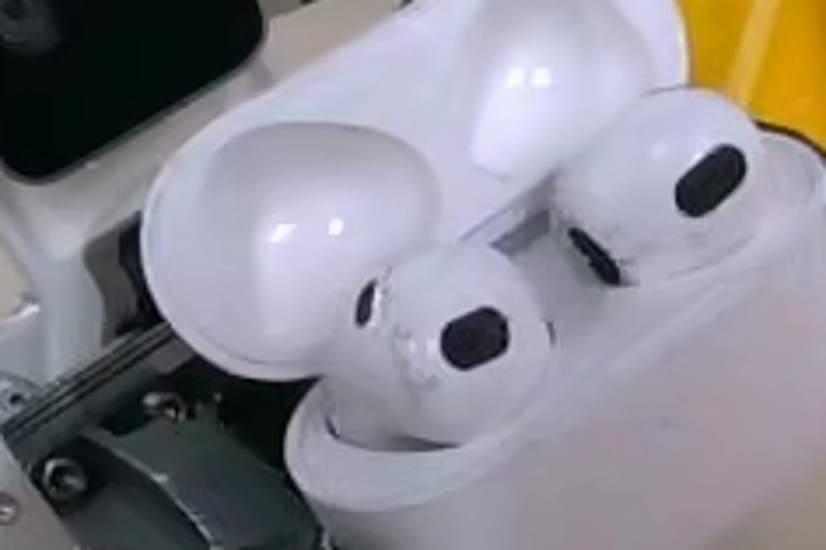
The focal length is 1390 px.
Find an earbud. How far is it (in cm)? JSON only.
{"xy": [659, 194], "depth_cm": 11.9}
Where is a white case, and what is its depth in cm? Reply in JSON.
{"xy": [691, 401], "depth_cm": 12.2}
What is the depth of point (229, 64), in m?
0.186
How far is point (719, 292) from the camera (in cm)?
12.0
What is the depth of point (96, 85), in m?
0.176
